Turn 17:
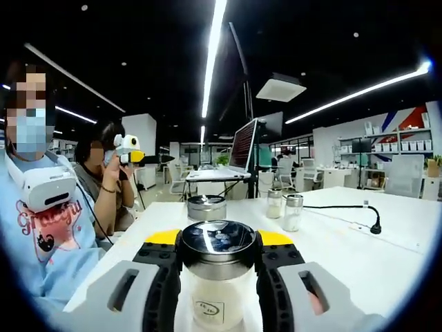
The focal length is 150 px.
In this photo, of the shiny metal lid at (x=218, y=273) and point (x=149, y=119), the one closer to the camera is the shiny metal lid at (x=218, y=273).
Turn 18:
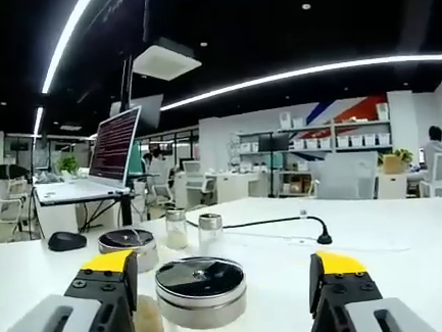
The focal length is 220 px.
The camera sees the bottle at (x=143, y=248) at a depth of 0.16 m.
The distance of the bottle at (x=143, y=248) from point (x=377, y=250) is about 0.43 m.
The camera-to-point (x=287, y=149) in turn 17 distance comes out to 4.90 m.
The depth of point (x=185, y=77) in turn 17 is 2.59 m.
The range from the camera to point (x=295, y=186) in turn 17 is 3.66 m.
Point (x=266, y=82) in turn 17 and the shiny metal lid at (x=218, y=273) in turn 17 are 3.06 m apart.
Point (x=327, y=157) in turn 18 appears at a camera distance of 1.48 m.
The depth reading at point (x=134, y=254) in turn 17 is 0.20 m.
